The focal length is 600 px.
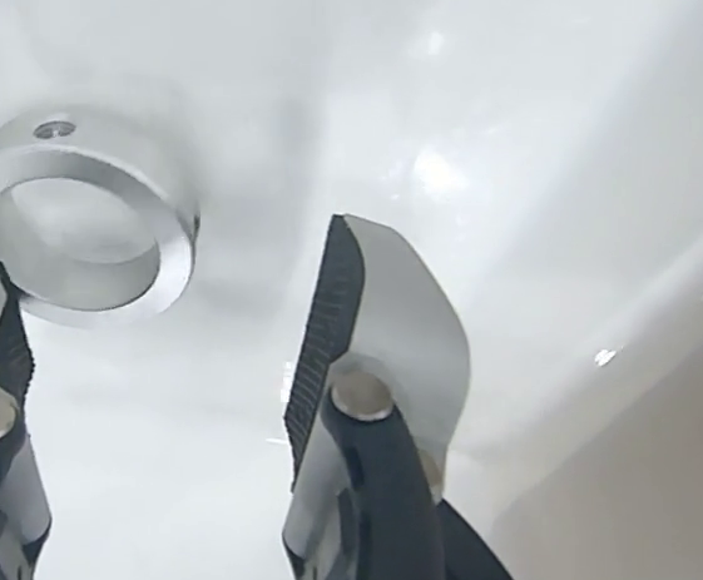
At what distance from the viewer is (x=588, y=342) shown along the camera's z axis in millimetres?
179

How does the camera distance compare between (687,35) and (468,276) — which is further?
(468,276)

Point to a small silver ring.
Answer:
(77, 236)

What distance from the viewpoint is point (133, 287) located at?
5.17 inches

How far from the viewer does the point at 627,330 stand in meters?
0.17

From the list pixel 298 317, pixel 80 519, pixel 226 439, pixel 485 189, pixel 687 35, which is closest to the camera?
pixel 687 35

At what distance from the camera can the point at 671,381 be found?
16.6cm

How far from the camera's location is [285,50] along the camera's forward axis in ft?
0.35

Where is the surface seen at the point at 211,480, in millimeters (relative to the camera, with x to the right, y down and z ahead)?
(-52, 72, 223)

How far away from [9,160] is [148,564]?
0.775 ft

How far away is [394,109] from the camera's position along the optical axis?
0.12 m

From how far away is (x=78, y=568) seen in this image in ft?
0.93

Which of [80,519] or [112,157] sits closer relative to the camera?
[112,157]

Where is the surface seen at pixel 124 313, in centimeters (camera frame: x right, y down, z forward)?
(-5.2, 0.8, 13.3)

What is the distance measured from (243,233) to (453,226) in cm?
4.7

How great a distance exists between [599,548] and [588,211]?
9.3 cm

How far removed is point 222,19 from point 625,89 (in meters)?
0.08

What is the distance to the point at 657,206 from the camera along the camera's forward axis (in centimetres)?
14.6
